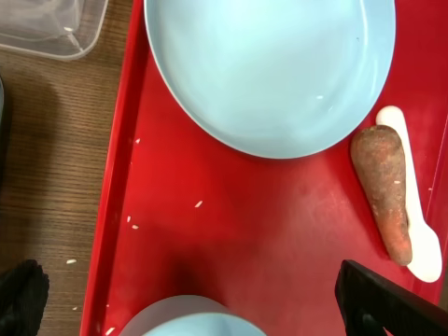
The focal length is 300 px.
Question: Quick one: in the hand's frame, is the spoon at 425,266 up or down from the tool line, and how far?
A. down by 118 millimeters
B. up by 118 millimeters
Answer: A.

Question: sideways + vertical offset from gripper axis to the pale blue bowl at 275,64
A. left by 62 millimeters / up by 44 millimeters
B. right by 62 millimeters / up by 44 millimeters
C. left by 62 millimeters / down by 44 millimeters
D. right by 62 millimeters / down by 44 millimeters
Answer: B.

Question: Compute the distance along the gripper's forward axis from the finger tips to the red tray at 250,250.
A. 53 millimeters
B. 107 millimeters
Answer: B.

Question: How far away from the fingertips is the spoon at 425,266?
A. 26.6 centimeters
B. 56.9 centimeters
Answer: A.

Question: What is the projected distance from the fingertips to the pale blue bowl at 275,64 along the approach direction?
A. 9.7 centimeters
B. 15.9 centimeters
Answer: B.

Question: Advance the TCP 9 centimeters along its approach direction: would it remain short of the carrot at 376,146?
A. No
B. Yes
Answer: B.

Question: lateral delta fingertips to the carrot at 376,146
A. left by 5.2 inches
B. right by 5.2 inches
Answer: B.

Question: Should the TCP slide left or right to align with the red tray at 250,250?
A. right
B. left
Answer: A.

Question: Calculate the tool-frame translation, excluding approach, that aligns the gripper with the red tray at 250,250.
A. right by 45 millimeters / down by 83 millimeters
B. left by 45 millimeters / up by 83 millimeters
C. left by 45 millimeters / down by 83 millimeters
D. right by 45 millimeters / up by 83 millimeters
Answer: A.

